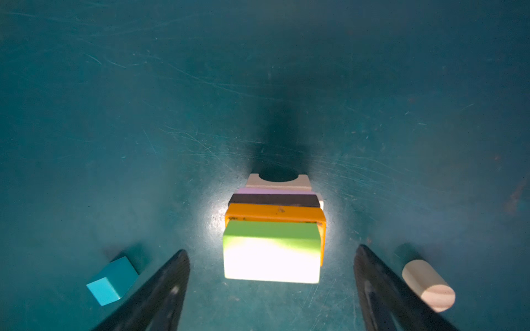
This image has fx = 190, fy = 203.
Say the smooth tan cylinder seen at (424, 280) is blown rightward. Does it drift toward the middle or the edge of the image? the edge
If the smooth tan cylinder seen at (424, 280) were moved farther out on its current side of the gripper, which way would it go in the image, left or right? right
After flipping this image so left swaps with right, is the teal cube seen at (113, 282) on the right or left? right
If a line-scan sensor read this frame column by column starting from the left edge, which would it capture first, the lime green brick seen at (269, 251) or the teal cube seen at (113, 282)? the teal cube
